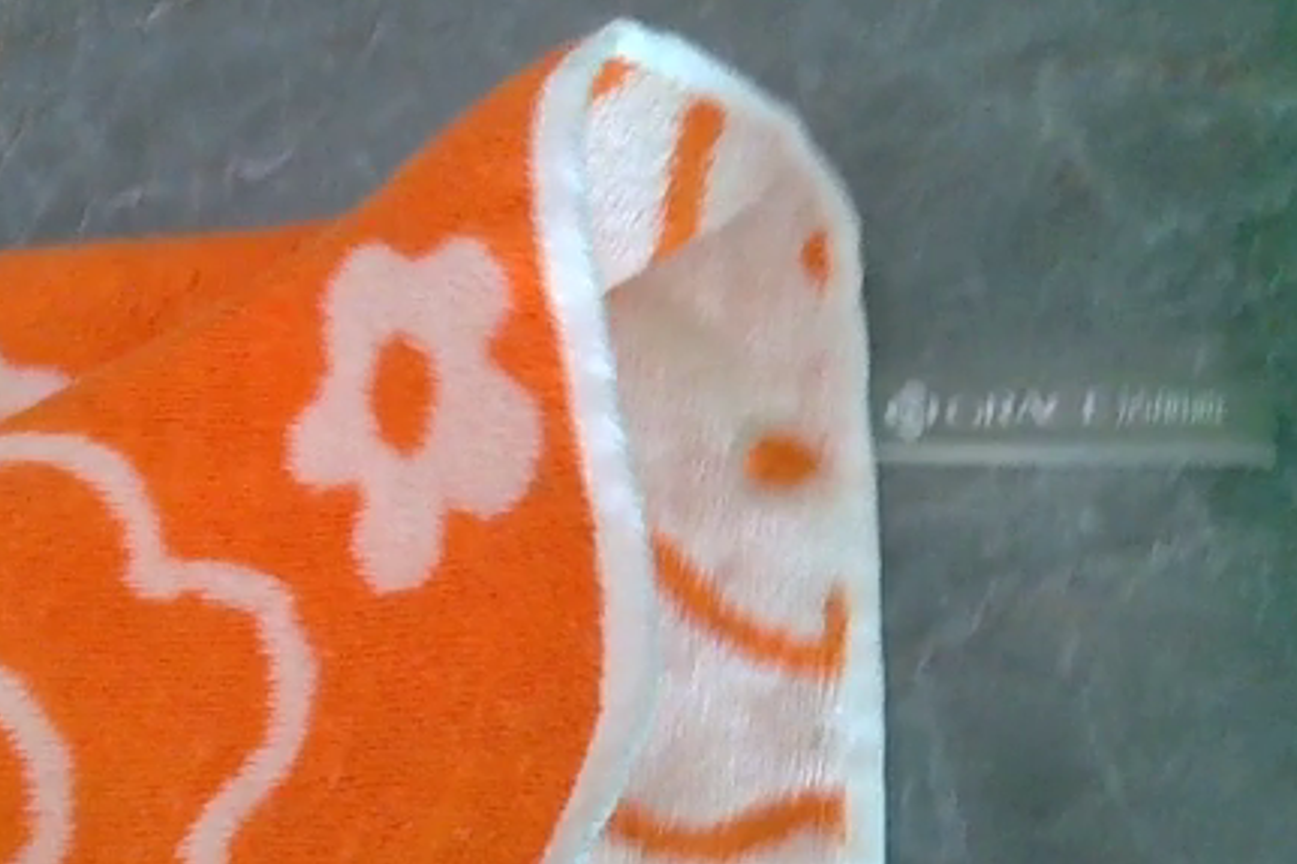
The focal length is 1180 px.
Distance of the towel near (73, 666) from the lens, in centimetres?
Close to 18.6 centimetres.
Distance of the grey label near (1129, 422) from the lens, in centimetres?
Close to 17.8 centimetres.
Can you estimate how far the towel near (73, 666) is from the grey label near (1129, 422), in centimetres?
About 16.8 centimetres.
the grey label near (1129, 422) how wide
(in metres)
roughly 0.012 metres
